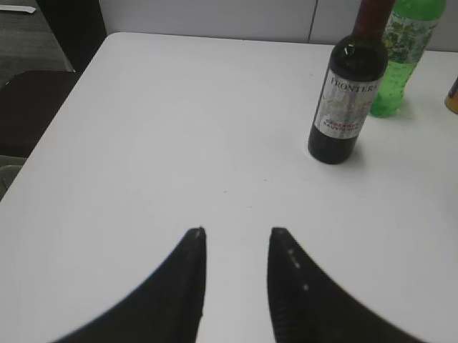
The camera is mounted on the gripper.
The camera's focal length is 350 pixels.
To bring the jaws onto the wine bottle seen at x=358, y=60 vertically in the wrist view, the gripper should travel 43 millimeters up.
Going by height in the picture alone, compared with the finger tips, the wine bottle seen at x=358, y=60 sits higher.
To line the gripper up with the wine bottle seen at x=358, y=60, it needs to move 123 millimeters right.
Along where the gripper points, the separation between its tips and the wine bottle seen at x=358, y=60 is 262 millimeters.
